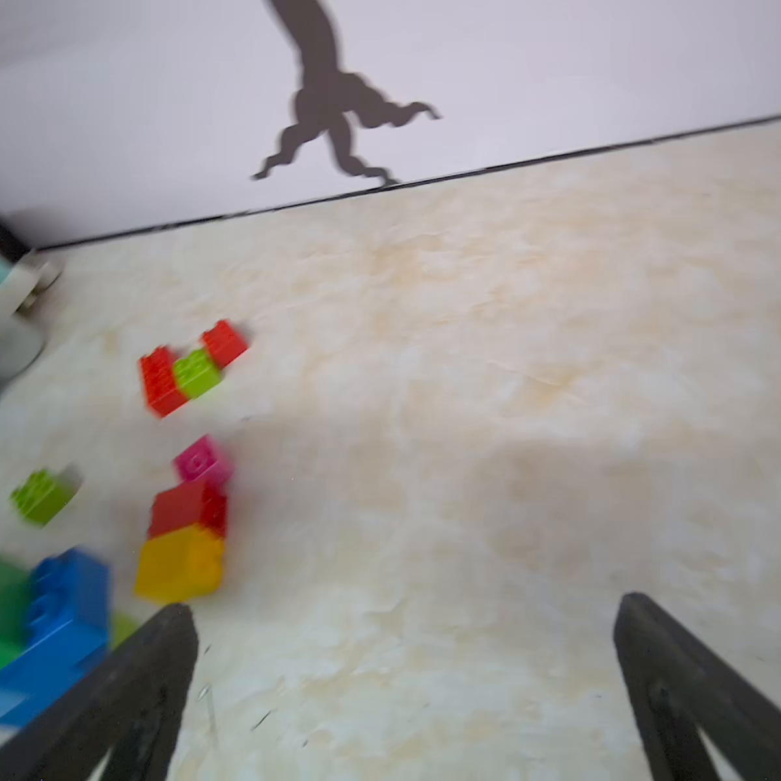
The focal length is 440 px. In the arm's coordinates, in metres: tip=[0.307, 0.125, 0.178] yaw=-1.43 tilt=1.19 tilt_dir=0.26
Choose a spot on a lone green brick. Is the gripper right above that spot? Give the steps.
Lone green brick: at (43, 496)
Where the gripper would land: (501, 714)
Error right in the image ≈ -0.348 m
Error up in the image ≈ 0.138 m
Image right, in the arm's axes = (cos(yaw), sin(yaw)) = (cos(-1.43), sin(-1.43)) = (0.140, -0.990)
Image up, in the arm's axes = (-sin(yaw), cos(yaw)) = (0.990, 0.140)
Move = error right · image right + error up · image up = -0.348 · (0.140, -0.990) + 0.138 · (0.990, 0.140) = (0.088, 0.364) m
Target = tip + move = (0.307, 0.125) + (0.088, 0.364) = (0.395, 0.489) m
Length of the move = √(0.088² + 0.364²) = 0.374 m
Lined up (within 0.02 m)? 0.374 ≥ 0.02, so no
